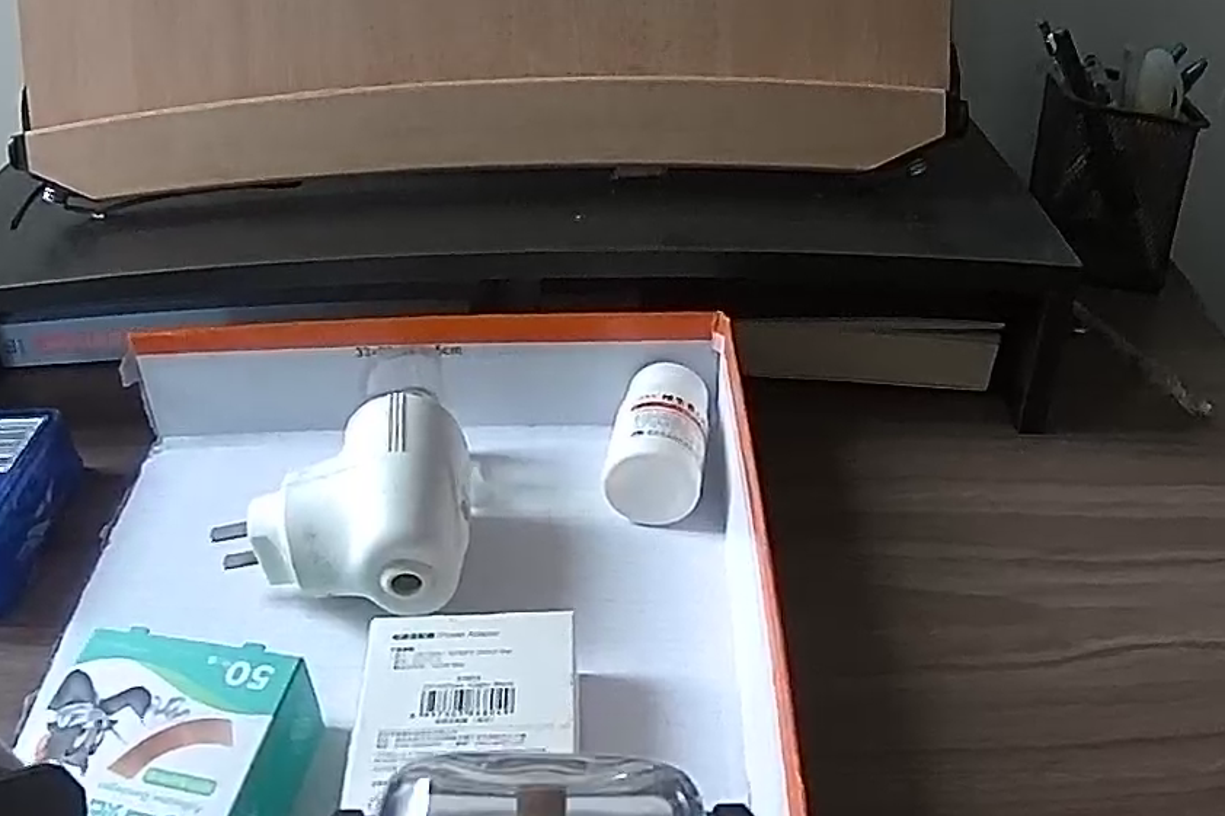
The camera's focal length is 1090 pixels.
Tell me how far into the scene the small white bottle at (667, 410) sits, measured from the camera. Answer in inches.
14.2 inches
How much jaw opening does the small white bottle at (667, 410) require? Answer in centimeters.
3.1 centimeters
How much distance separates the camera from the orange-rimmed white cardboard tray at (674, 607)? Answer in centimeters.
33.9 centimeters
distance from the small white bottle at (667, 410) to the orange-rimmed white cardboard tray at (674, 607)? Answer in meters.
0.069 meters
